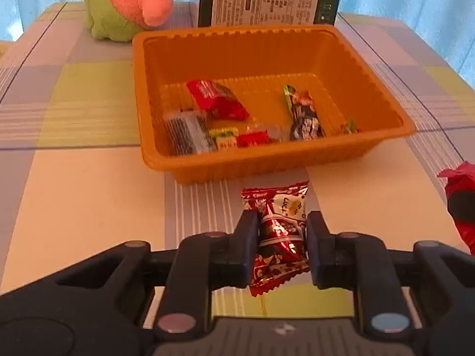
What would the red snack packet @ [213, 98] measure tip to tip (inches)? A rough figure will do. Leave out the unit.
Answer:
3
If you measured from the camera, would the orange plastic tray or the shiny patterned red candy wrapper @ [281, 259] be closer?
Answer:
shiny patterned red candy wrapper
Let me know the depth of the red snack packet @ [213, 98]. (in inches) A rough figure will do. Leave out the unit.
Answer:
15
